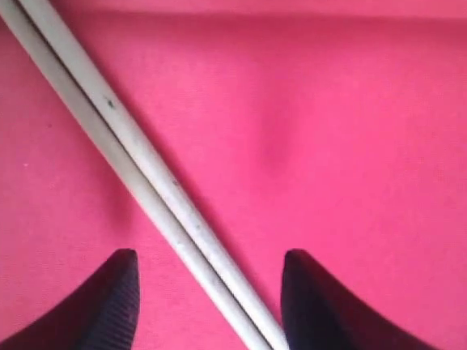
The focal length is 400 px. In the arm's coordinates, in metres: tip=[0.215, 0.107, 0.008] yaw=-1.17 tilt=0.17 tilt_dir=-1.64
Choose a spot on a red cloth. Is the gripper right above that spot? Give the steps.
Red cloth: at (341, 134)
Where the gripper would land: (205, 247)
Error right in the image: about 0.045 m
Error up in the image: about 0.037 m
Image right, in the arm's axes = (cos(yaw), sin(yaw)) = (cos(-1.17), sin(-1.17)) = (0.390, -0.921)
Image up, in the arm's axes = (-sin(yaw), cos(yaw)) = (0.921, 0.390)
Move = error right * image right + error up * image up = 0.045 * (0.390, -0.921) + 0.037 * (0.921, 0.390) = (0.052, -0.027) m
Target = tip + move = (0.215, 0.107) + (0.052, -0.027) = (0.267, 0.080) m
Length of the move = sqrt(0.052^2 + (-0.027)^2) = 0.059 m
Lined up (within 0.02 m)? 0.059 >= 0.02, so no
